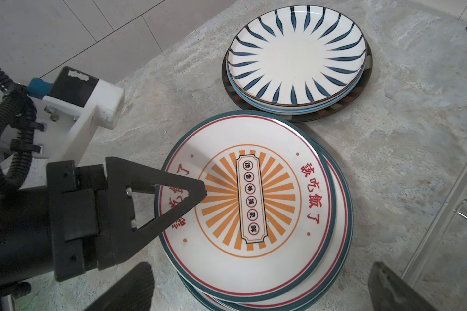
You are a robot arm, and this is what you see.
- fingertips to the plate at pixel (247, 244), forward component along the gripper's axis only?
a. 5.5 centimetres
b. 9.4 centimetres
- b
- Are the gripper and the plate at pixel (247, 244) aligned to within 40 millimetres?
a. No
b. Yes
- a
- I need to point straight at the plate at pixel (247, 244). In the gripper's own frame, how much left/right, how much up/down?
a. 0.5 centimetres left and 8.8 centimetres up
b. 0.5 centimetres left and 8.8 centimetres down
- b
